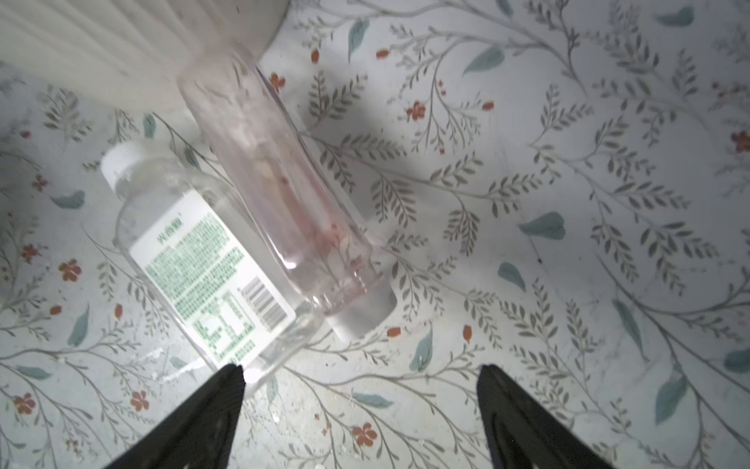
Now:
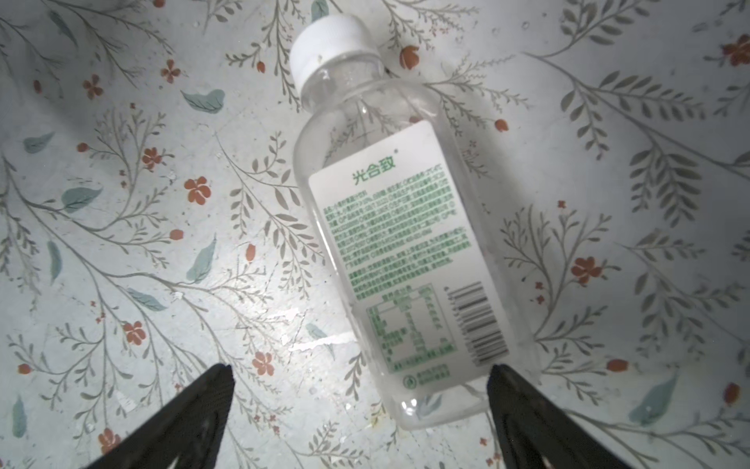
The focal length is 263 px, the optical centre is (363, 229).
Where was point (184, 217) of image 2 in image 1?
[61, 294]
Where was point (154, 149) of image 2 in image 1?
[30, 245]
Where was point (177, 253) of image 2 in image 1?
[58, 325]
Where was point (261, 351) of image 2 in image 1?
[137, 390]
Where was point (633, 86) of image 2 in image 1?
[361, 142]
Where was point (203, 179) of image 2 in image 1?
[74, 261]
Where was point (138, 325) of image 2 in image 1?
[28, 396]
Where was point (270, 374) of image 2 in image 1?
[146, 408]
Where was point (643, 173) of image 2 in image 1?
[379, 196]
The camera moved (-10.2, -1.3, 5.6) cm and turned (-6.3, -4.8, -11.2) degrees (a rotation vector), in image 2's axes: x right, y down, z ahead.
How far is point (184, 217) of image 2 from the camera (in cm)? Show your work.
Match in image 1: (61, 294)
Lens distortion: small
Corrected for the turn = (61, 294) rotated by (6.3, 4.8, 11.2) degrees = (106, 208)
Shift in x = 106 - 184 = -78 px
Pixels from centre = 106 - 363 = -257 px
Depth = (focal length * move right - pixels from centre * move ahead) / shift = (263 * (-10.2) - (-257) * 5.6) / (-78) = (-2682.6 - (-1439.2)) / (-78) = -1243.4 / (-78) = 15.9 cm
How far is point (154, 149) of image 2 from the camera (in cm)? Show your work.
Match in image 1: (30, 245)
Lens distortion: small
Corrected for the turn = (30, 245) rotated by (6.3, 4.8, 11.2) degrees = (84, 158)
Shift in x = 84 - 154 = -70 px
Pixels from centre = 84 - 363 = -279 px
Depth = (focal length * move right - pixels from centre * move ahead) / shift = (263 * (-10.2) - (-279) * 5.6) / (-70) = (-2682.6 - (-1562.4)) / (-70) = -1120.2 / (-70) = 16.0 cm
